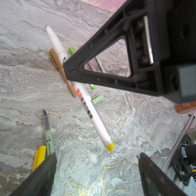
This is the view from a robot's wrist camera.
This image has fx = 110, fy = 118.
> gripper to the pale green pen at <48, 140>: go left or go right?
Left
> how far in front of the tool tip is the pale green pen at <48, 140>, along the approach
(Unit: m)
0.08 m
